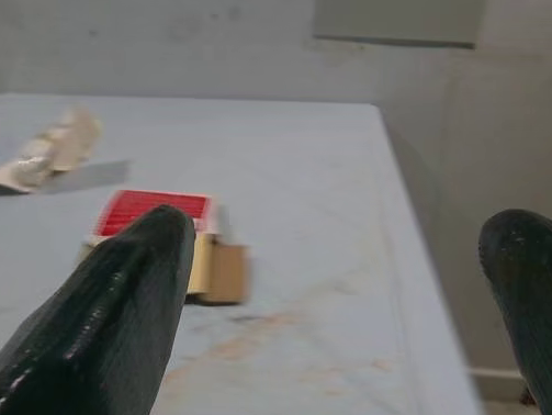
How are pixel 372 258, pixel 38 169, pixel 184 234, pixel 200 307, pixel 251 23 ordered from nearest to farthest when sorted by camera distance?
pixel 184 234
pixel 200 307
pixel 372 258
pixel 38 169
pixel 251 23

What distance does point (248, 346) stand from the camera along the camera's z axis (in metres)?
0.251

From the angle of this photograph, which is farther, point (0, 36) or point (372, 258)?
point (0, 36)

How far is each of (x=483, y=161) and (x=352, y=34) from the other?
364 millimetres

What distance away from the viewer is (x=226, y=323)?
0.270 meters

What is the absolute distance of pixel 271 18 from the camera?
844 millimetres

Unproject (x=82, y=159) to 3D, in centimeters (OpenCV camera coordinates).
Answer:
(-22.4, -5.6, 52.8)

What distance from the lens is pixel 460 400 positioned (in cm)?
21.5

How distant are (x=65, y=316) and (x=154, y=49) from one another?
0.917m

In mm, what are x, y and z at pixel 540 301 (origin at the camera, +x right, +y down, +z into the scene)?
(47, 17, 76)

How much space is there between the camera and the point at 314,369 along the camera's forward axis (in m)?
0.236

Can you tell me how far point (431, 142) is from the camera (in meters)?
0.879

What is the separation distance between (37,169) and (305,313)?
0.307 meters

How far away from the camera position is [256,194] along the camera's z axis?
444 mm

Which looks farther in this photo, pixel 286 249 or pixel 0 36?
pixel 0 36

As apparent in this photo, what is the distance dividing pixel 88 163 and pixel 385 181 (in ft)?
1.110

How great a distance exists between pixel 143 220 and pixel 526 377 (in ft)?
0.267

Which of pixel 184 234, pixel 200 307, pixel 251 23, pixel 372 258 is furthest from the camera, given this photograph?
pixel 251 23

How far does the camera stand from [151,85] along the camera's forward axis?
3.013 feet

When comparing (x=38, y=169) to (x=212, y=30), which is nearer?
(x=38, y=169)

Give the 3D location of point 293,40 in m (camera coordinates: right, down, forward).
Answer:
(0.034, -0.323, 0.851)

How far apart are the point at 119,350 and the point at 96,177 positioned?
0.448 m

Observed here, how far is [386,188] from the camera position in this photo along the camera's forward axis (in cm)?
47.0
